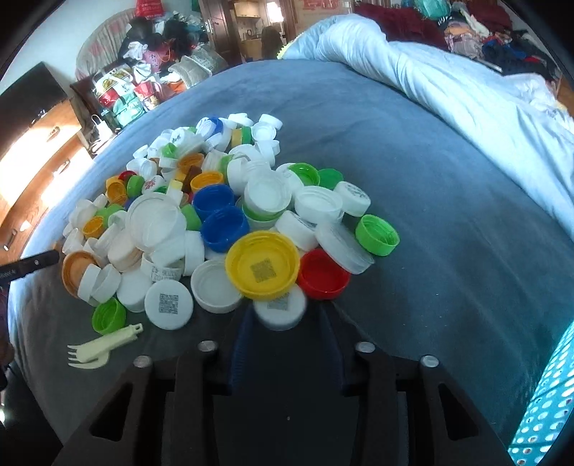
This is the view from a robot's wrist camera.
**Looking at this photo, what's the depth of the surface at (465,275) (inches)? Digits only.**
4.8

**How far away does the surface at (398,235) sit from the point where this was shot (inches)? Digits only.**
5.4

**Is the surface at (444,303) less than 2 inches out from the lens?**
no

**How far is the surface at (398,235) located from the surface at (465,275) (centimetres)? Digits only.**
6.5

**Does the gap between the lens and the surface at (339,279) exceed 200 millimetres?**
no

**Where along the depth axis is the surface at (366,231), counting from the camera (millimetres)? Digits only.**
135

